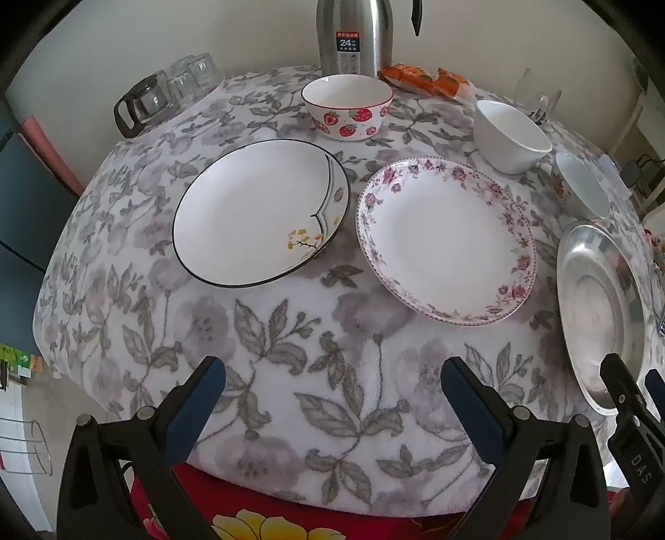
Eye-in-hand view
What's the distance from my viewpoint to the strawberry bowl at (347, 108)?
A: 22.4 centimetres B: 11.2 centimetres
A

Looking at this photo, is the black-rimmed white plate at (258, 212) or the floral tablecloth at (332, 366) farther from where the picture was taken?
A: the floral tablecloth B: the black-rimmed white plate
B

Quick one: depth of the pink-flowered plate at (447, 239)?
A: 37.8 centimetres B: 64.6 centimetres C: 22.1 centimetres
C

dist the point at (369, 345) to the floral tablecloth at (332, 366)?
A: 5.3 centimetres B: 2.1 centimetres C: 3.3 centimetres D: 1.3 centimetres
C

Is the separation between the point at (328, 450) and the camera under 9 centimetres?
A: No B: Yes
A

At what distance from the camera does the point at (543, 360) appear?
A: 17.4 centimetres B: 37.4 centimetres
A

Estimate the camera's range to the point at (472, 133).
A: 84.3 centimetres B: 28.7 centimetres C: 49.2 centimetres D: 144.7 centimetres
B

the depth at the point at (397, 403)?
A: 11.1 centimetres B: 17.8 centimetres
B

